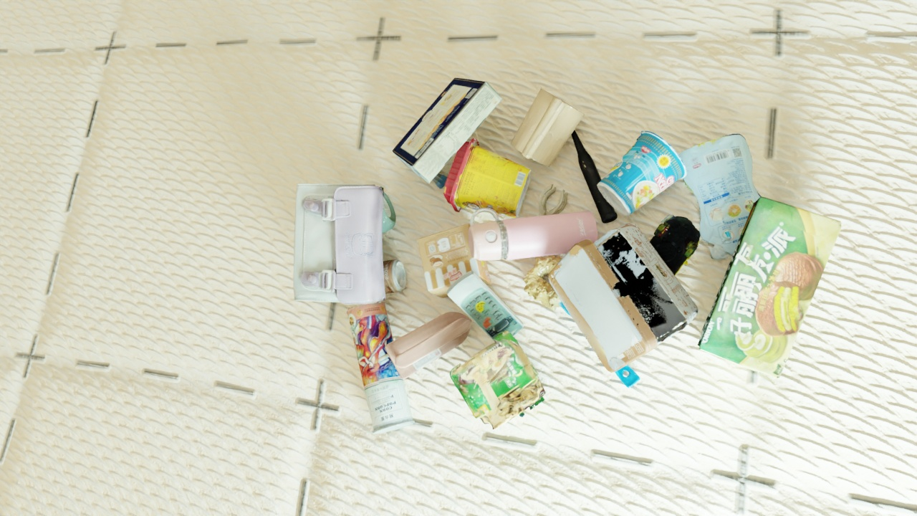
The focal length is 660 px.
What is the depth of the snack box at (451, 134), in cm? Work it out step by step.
Edges: (486, 82), (411, 168)
True size across the view ≈ 19.6 cm
Size in pixels = √((486 − 411)² + (168 − 82)²) = 114 px
Distance from the camera = focal length × true size ÷ size in pixels = 660 × 19.6 ÷ 114 = 113.5 cm
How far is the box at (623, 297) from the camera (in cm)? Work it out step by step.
Edges: (578, 242), (653, 349)
True size across the view ≈ 19.0 cm
Size in pixels = √((653 − 578)² + (349 − 242)²) = 131 px
Distance from the camera = focal length × true size ÷ size in pixels = 660 × 19.0 ÷ 131 = 95.7 cm
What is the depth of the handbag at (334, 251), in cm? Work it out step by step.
Edges: (340, 185), (340, 303)
True size across the view ≈ 19.7 cm
Size in pixels = 303 − 185 = 118 px
Distance from the camera = focal length × true size ÷ size in pixels = 660 × 19.7 ÷ 118 = 110.2 cm
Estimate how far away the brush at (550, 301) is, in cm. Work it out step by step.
Edges: (543, 256), (628, 386)
True size across the view ≈ 24.7 cm
Size in pixels = √((628 − 543)² + (386 − 256)²) = 155 px
Distance from the camera = focal length × true size ÷ size in pixels = 660 × 24.7 ÷ 155 = 105.2 cm
